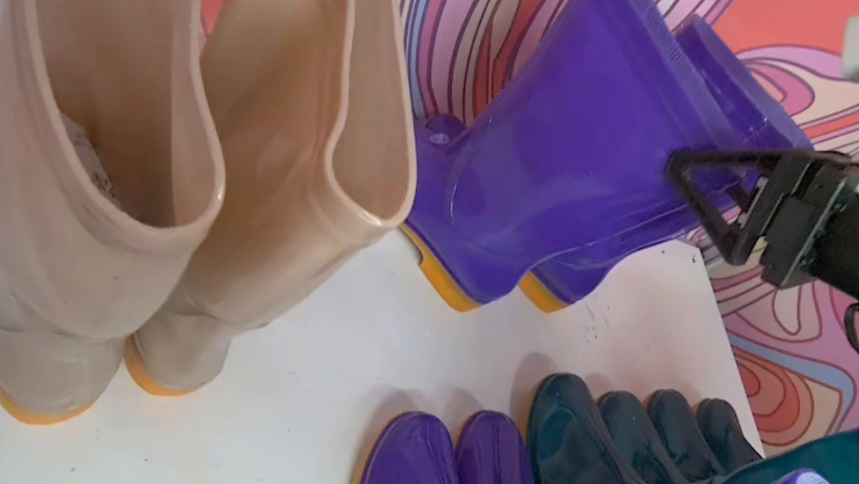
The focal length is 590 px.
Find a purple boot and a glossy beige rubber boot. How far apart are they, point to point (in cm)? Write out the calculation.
Purple boot: at (544, 181), depth: about 44.6 cm
Glossy beige rubber boot: at (304, 71), depth: about 23.4 cm
Offset in the image plane: about 14.6 cm
Depth offset = 44.6 - 23.4 = 21.2 cm
Distance = sqrt(offset in the image plane^2 + depth offset^2) = sqrt(14.6^2 + 21.2^2) = 25.7 cm
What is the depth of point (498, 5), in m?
0.566
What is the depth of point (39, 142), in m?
0.146
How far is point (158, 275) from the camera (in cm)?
17.1
